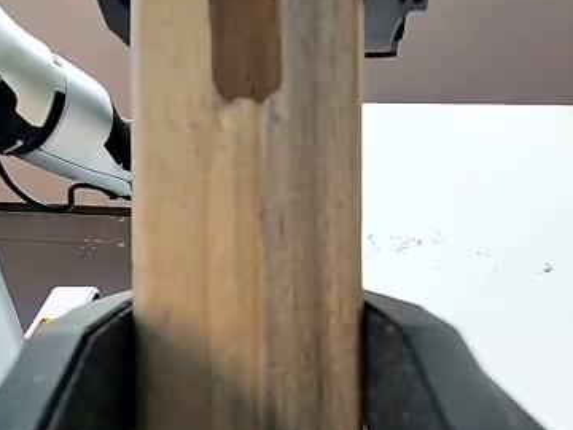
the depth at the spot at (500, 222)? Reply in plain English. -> From where the picture was taken, the spot at (500, 222) is about 58.1 centimeters away.
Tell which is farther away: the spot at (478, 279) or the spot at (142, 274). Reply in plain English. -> Measured from the camera, the farther of the spot at (478, 279) and the spot at (142, 274) is the spot at (478, 279).
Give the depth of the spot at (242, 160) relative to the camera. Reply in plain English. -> The camera is separated from the spot at (242, 160) by 8.4 centimeters.
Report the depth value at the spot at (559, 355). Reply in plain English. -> The distance from the camera to the spot at (559, 355) is 41.2 centimeters.
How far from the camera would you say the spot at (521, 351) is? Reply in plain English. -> The spot at (521, 351) has a depth from the camera of 41.8 centimeters.
